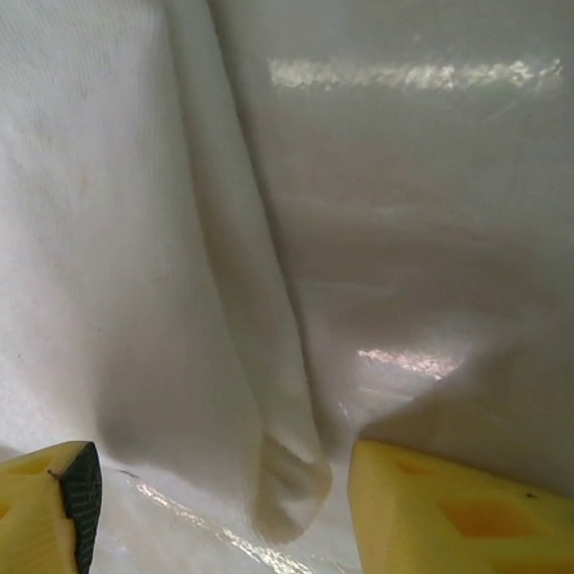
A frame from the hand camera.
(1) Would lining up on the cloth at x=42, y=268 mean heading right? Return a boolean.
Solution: False
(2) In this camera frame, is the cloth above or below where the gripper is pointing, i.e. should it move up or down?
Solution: up
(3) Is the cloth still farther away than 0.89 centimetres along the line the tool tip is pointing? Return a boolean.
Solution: True
